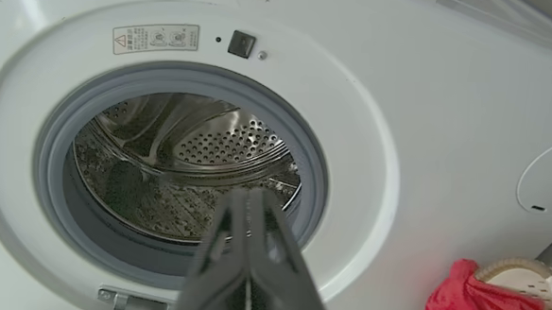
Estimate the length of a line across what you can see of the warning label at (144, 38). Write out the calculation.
Actual size ≈ 8.0 cm
Edge pixels: (112, 40), (198, 36)
Size in the image = √((198 − 112)² + (40 − 36)²) = 86 px
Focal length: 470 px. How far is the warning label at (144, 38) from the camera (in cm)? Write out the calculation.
Distance = focal length × actual size / size in the image = 470 × 8.0 / 86 = 43.7 cm
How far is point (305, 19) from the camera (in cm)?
40.0
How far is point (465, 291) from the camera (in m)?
0.52
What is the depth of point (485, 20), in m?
0.42
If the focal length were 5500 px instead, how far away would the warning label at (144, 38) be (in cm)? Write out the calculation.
Distance = focal length × actual size / size in the image = 5500 × 8.0 / 86 = 511.6 cm
